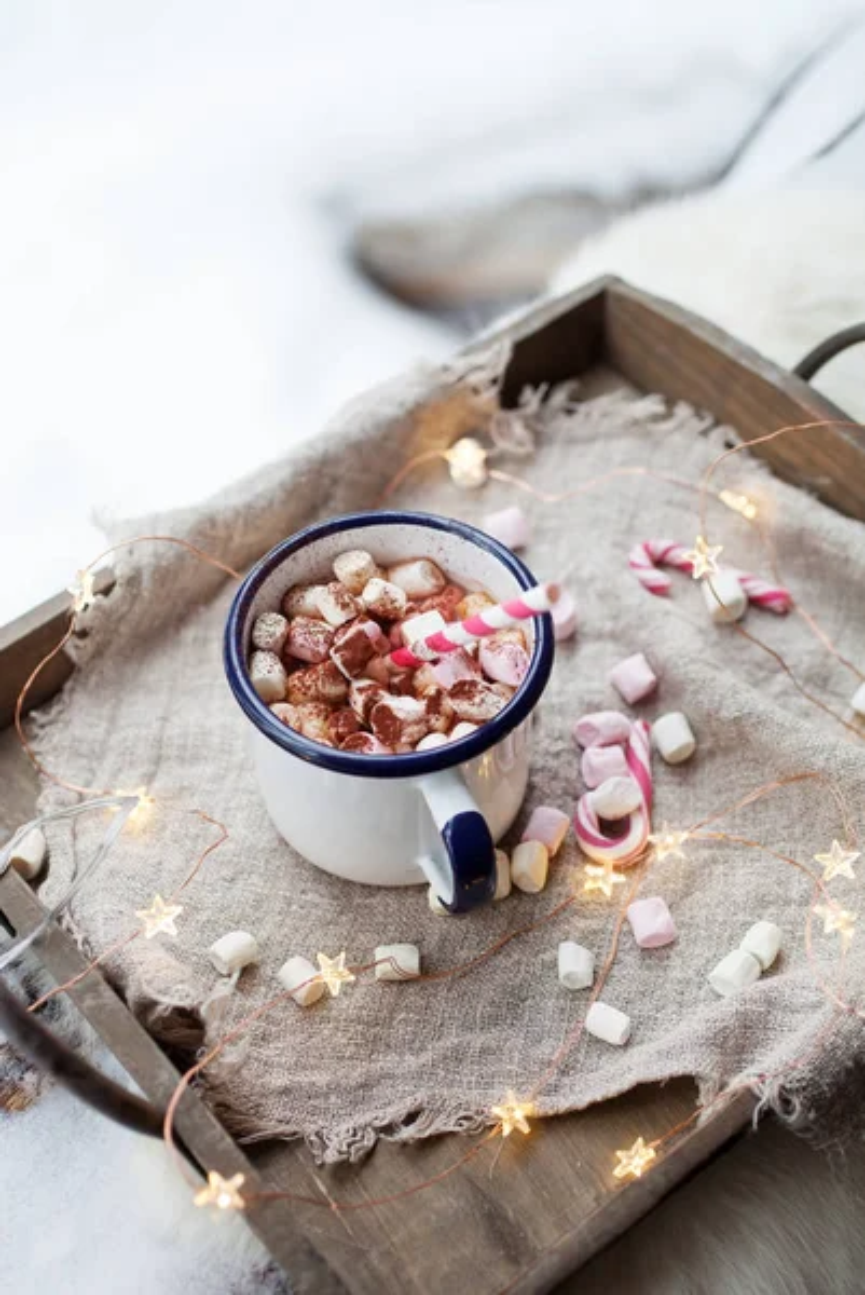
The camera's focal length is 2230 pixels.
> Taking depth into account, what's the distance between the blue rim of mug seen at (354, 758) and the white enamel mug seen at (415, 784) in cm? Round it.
2 centimetres
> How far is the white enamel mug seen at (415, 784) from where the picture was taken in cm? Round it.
58 centimetres
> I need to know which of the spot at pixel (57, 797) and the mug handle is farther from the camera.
the spot at pixel (57, 797)
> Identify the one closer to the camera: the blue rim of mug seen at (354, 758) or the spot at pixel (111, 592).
the blue rim of mug seen at (354, 758)
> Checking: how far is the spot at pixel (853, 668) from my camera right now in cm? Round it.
69 centimetres
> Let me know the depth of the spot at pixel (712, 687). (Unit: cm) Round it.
67 centimetres
